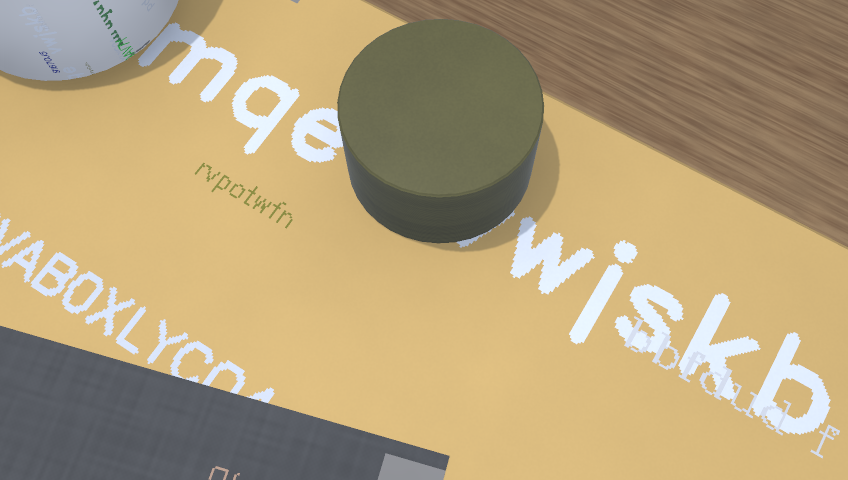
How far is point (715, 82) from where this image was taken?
3.901 feet

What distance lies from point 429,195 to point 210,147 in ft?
0.27

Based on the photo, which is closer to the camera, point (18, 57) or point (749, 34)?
point (18, 57)

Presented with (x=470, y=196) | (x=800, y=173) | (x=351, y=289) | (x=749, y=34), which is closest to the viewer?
(x=470, y=196)

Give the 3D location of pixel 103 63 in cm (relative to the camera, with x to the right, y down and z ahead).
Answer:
(-10.2, -5.6, 27.6)

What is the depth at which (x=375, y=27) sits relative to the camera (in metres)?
0.29

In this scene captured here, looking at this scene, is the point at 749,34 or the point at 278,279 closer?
the point at 278,279

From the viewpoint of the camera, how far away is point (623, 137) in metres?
0.28

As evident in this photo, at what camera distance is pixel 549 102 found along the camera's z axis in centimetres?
28.0

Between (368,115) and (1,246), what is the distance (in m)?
0.12

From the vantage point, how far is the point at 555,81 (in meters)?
1.19

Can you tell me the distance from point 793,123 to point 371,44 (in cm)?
105.1

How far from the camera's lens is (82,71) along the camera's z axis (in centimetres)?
27.6

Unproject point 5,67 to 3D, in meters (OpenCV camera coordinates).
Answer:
(-0.133, -0.055, 0.276)

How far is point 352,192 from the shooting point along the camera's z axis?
0.27 metres

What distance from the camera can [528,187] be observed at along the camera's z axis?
0.27 m

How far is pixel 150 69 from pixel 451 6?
1.00 m

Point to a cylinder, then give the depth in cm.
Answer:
(440, 129), 23.8 cm
